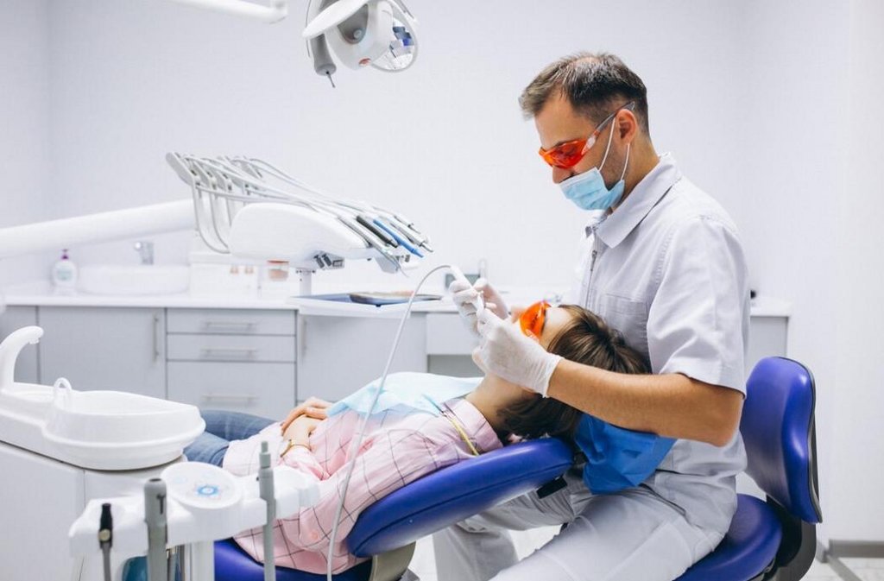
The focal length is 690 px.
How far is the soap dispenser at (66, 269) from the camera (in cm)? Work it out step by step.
Endpoints: (64, 249), (64, 294)
True size ≈ 22.1 cm
Size in pixels = 294 - 249 = 45 px
Distance = focal length * true size / size in pixels = 690 * 22.1 / 45 = 338.9 cm
